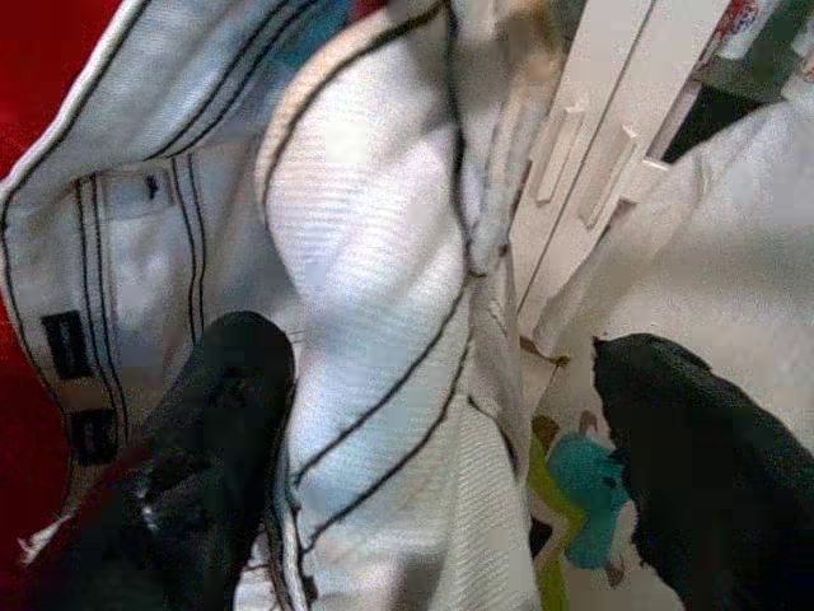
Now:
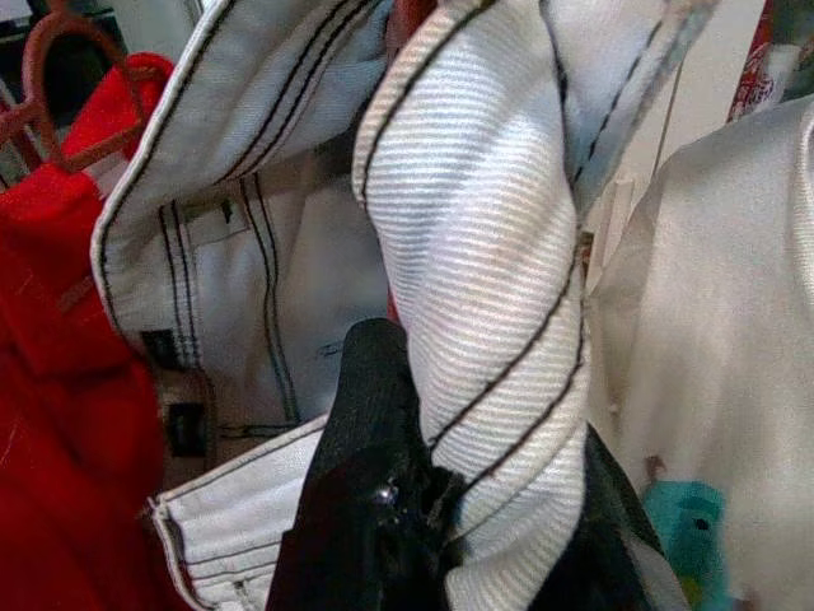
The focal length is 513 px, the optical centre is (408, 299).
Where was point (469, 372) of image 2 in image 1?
moved
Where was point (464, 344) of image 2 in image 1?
moved
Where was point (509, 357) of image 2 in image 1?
moved
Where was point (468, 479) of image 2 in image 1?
moved
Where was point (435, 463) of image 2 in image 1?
moved
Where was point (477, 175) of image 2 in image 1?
moved
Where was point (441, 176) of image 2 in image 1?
moved
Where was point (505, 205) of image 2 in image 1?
moved
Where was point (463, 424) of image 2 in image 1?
moved
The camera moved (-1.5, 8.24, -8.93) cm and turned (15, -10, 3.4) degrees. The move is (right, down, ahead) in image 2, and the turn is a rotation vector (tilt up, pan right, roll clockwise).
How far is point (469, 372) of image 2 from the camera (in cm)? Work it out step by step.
Match in image 1: it moved, so can't triangulate
Depth by eye ≈ 5.8 cm
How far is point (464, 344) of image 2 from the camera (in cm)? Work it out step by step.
Match in image 1: it moved, so can't triangulate
Depth by eye ≈ 5.8 cm
